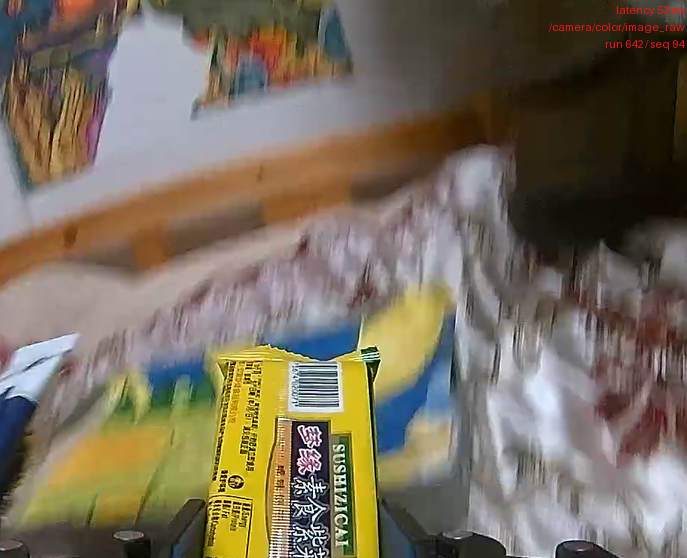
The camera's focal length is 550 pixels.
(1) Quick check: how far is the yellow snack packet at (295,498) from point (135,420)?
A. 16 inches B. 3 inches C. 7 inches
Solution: A.
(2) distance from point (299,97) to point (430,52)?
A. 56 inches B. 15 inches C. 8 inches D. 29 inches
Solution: C.
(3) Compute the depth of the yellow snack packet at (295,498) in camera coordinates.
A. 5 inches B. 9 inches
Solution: A.
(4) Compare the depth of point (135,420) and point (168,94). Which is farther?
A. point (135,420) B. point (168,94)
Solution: B.
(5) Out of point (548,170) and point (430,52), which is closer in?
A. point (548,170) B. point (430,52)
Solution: A.
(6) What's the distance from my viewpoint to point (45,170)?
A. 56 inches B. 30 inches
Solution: B.
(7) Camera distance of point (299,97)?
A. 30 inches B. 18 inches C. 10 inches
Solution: A.
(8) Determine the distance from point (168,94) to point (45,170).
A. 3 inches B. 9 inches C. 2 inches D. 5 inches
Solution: B.
